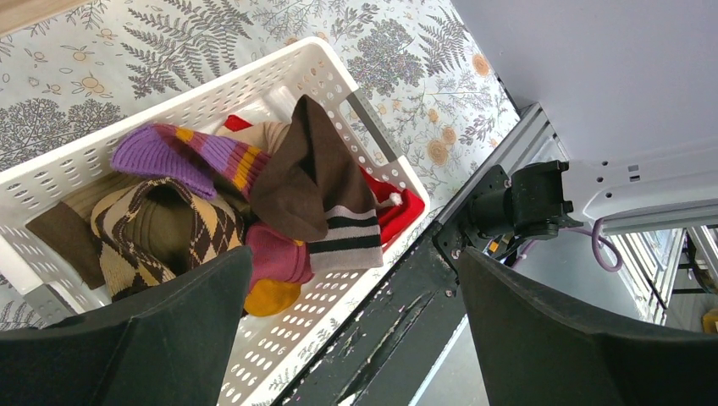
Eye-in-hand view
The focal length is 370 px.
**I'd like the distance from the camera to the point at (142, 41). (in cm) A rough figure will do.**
34 cm

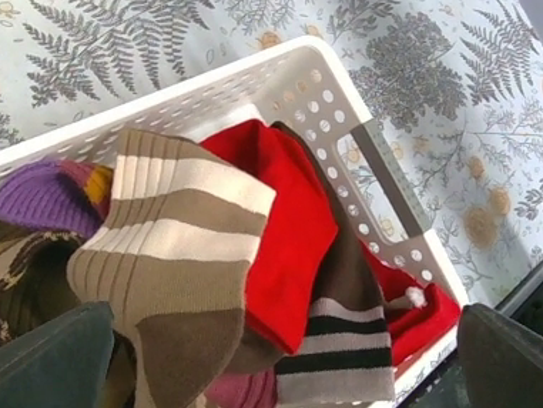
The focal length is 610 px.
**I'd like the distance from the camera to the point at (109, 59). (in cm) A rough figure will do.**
41 cm

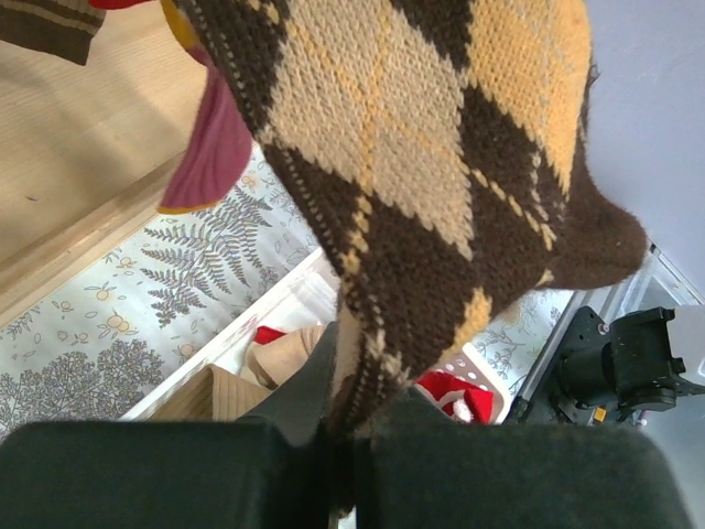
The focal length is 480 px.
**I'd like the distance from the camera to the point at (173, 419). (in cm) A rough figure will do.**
35 cm

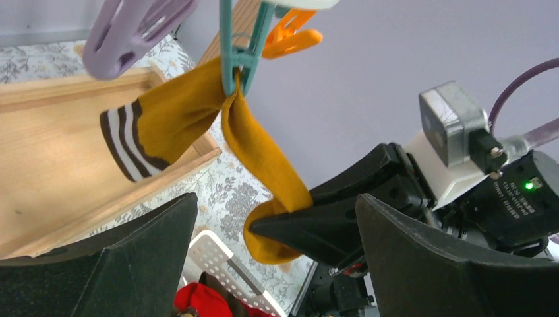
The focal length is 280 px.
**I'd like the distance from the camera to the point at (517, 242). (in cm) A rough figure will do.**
21 cm

